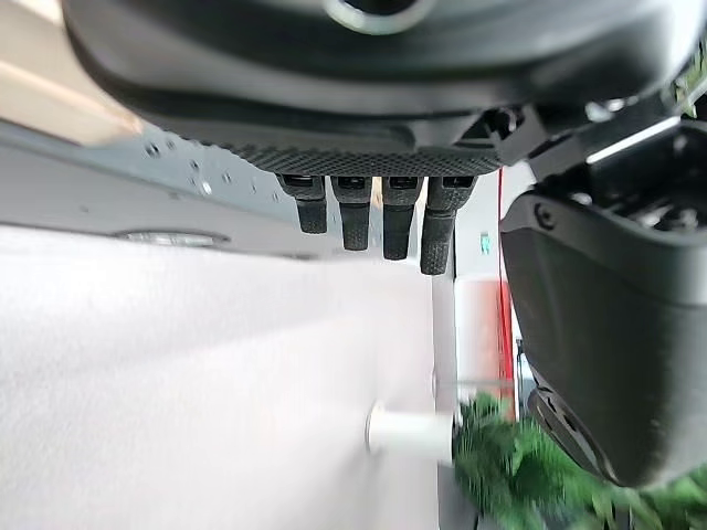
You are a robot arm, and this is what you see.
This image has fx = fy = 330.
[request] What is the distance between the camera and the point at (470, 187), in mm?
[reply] 113
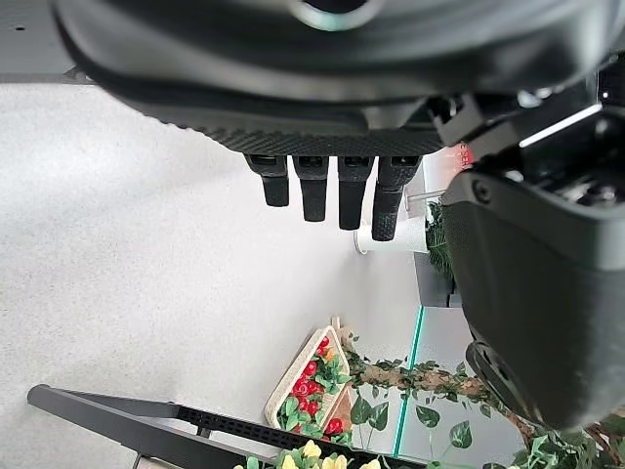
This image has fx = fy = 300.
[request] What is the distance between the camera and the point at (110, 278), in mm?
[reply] 647
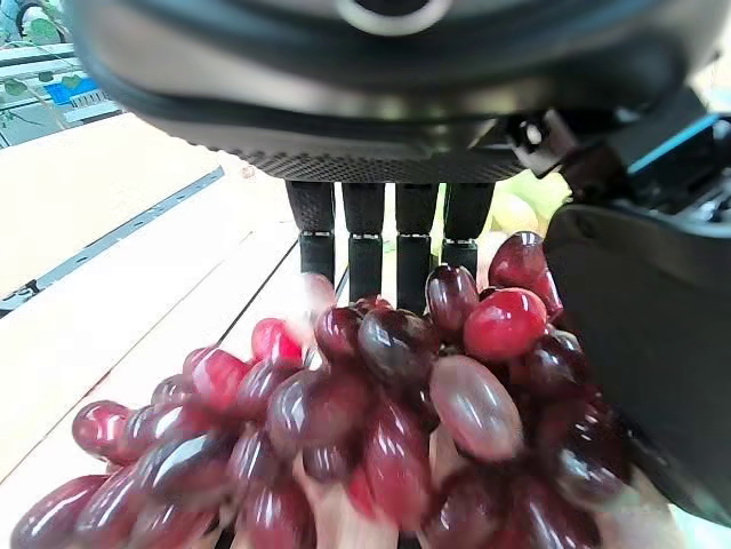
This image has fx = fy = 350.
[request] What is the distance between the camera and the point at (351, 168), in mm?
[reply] 80
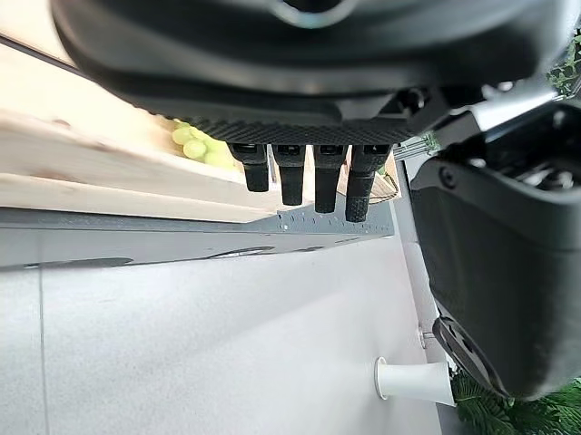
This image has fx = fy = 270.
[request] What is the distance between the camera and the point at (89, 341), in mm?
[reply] 602
